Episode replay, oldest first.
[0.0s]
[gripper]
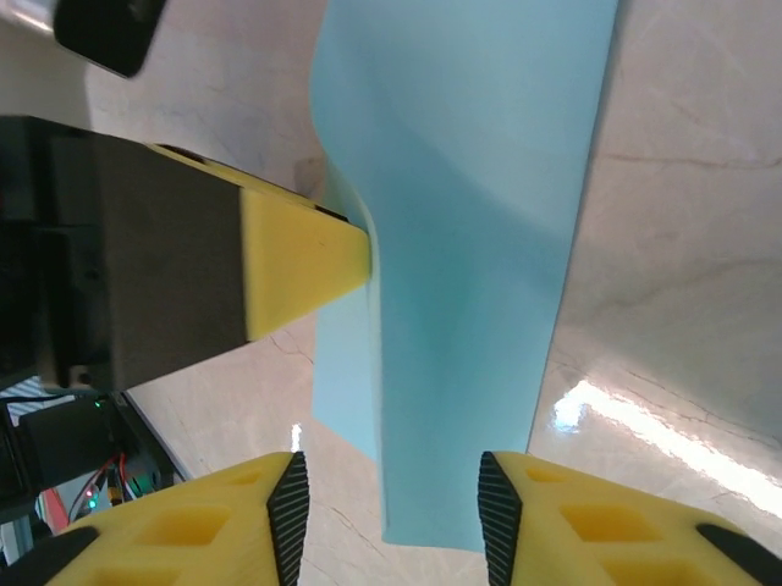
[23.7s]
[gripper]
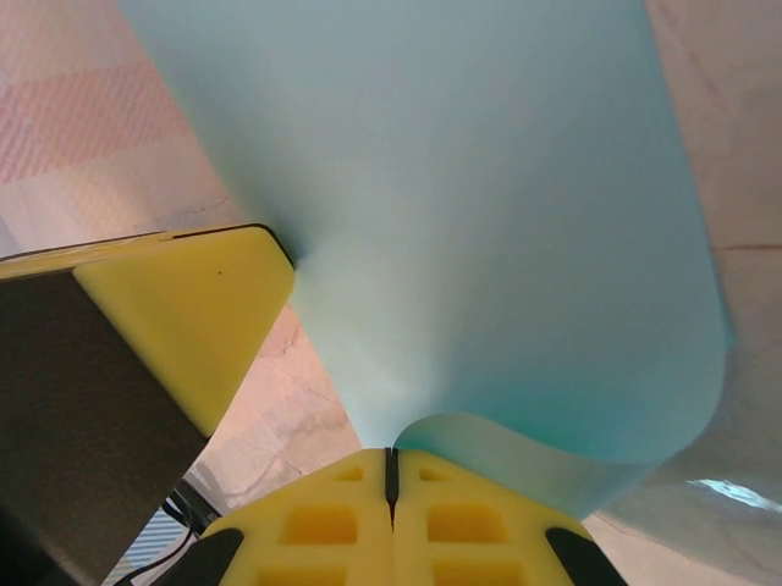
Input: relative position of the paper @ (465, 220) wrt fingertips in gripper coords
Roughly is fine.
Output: 0 inches to the right; 2 inches up; 0 inches forward
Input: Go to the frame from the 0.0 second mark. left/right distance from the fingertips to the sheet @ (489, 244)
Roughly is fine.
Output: 1 inch to the right
